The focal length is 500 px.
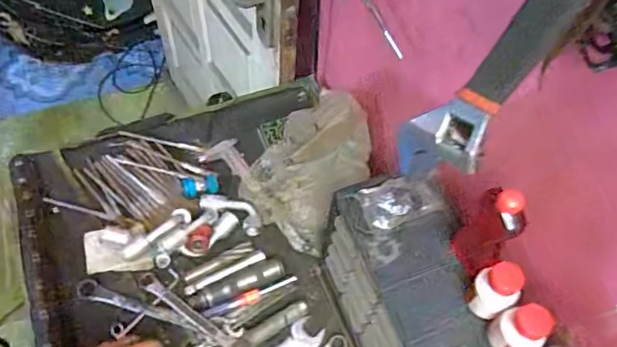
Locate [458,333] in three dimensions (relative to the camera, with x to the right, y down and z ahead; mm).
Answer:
(146, 156, 484)

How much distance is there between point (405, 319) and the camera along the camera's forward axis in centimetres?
49.5

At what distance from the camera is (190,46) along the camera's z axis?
144.4 centimetres

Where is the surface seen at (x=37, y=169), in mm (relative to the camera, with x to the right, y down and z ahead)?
(-412, -7, 754)

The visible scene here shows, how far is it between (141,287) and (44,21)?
55.50 inches

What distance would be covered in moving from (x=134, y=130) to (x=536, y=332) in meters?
0.655

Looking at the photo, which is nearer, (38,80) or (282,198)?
(282,198)

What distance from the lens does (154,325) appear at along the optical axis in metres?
0.664

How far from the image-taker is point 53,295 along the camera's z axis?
0.668m

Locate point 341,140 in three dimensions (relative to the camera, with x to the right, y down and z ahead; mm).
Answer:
(49, -49, 742)

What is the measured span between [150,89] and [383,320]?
4.816 ft

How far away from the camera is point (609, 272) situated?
0.419 metres

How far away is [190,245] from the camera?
0.700m

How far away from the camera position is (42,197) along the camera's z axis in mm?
740

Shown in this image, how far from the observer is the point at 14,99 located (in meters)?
1.773

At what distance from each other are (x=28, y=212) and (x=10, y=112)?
124.6cm

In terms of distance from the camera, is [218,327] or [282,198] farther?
[282,198]

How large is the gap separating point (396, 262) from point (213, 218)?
329 millimetres

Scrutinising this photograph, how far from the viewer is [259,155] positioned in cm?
82.1

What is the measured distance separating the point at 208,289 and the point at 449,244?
0.339 meters

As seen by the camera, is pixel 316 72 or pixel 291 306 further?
pixel 316 72

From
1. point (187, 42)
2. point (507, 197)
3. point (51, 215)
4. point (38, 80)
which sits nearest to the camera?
point (507, 197)

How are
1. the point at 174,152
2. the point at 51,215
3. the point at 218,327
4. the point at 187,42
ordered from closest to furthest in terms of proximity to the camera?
the point at 218,327 → the point at 51,215 → the point at 174,152 → the point at 187,42
